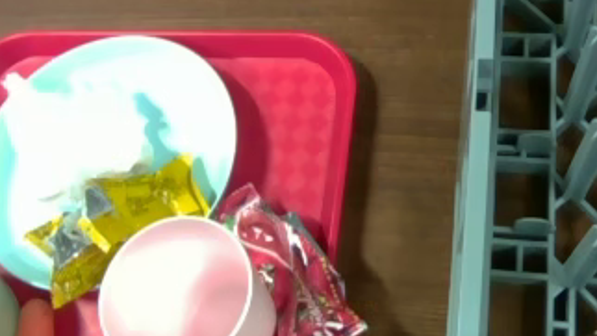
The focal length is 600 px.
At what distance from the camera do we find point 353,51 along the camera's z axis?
43.1 centimetres

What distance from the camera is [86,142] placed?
447mm

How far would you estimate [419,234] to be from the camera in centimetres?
36.1

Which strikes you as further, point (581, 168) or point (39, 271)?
point (39, 271)

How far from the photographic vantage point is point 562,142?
35.3cm

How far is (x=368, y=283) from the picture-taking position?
1.169ft

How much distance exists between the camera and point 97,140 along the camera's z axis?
1.462ft

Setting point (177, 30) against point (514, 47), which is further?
point (177, 30)

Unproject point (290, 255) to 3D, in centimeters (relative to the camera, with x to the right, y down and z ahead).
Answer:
(-0.4, 4.8, 33.3)

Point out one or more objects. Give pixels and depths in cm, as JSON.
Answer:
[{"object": "yellow wrapper", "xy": [119, 210], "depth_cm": 35.1}, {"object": "red wrapper", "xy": [295, 286], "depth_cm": 32.7}, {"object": "pink cup", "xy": [173, 294], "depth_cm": 34.4}, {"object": "plate", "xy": [197, 101], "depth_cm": 43.6}]

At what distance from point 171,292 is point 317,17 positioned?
0.226 m

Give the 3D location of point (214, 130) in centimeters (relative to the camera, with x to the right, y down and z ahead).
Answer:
(-5.6, -2.4, 42.3)

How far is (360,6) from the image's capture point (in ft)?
1.464

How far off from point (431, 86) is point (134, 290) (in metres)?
0.227

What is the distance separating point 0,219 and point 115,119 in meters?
0.100

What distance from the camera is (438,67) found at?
40.9 centimetres

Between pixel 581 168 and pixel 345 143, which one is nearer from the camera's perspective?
pixel 581 168

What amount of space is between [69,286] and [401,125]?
221 millimetres
